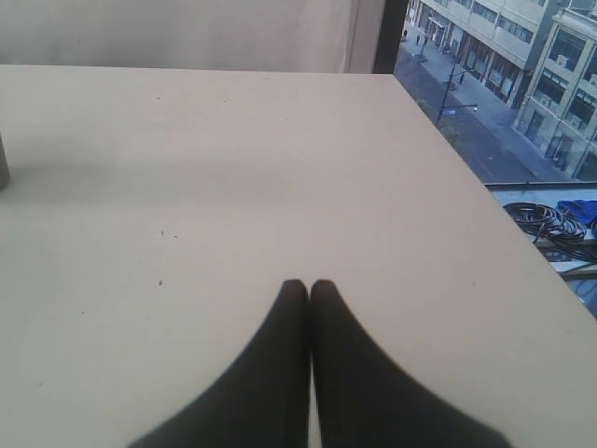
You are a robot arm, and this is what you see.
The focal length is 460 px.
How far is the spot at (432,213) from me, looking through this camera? 45.0cm, roughly.
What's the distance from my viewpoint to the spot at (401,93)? The spot at (401,93) sits about 72.4cm away.
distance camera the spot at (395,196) Depth: 47.0cm.
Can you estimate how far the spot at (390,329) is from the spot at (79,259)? Straight line: 23.7cm.
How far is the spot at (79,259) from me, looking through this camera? That's 35.2cm.
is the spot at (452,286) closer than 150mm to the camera no
